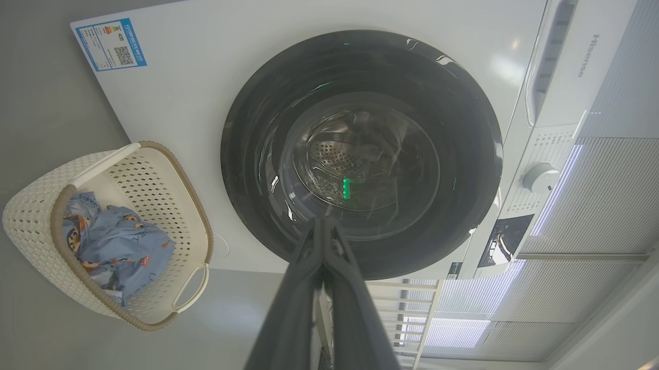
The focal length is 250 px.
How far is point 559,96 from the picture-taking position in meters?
0.37

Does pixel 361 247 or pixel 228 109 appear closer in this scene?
pixel 228 109

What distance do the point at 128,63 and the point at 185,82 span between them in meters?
0.09

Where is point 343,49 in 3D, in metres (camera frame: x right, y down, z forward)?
(0.018, -0.165, 0.322)

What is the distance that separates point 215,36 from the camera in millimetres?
353

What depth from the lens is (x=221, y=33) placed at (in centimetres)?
35.0

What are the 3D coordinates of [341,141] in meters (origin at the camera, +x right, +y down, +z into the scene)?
(0.025, -0.072, 0.483)

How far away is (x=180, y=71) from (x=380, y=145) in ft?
1.15

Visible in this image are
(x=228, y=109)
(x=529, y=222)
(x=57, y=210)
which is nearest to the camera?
(x=57, y=210)

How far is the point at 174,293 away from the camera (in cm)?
46.7

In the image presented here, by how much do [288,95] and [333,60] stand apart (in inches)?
3.22

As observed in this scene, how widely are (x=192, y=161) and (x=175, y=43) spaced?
0.673ft

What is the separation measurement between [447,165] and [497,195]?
14.0 cm

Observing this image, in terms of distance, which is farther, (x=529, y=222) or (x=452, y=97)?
(x=529, y=222)

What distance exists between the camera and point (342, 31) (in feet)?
1.07

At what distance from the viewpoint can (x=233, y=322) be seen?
895 mm

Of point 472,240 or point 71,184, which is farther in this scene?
point 472,240

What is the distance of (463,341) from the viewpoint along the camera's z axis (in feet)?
7.18

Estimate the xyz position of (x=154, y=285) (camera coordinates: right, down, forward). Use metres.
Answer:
(-0.329, 0.202, 0.475)

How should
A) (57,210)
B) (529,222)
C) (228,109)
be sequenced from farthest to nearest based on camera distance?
1. (529,222)
2. (228,109)
3. (57,210)

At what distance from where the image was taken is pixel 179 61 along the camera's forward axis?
0.38 m

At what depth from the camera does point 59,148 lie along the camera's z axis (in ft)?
1.23

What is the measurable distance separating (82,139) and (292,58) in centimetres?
37.8
